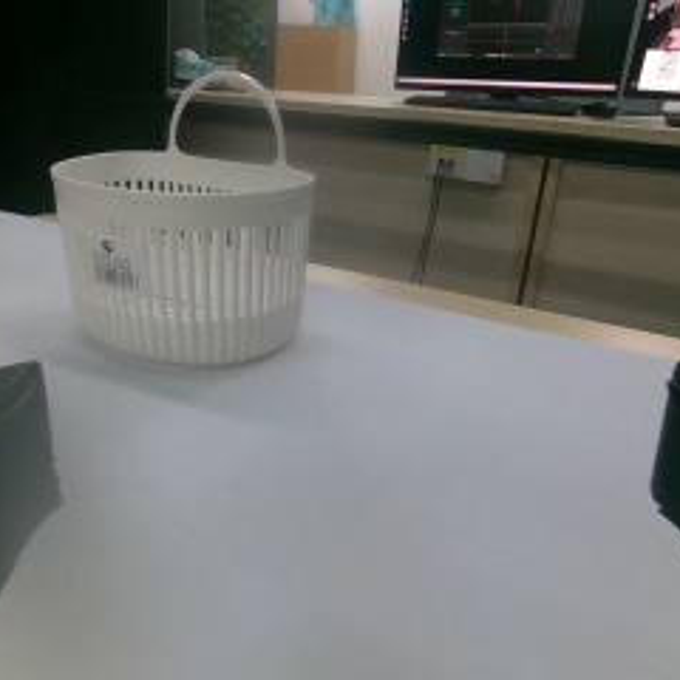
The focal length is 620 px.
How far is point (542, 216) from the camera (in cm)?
142.7
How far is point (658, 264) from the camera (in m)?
1.359
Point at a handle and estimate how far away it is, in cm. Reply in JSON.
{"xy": [211, 77], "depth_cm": 38.7}
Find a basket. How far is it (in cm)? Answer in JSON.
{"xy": [182, 225], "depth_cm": 31.2}
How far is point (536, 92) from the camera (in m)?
1.643
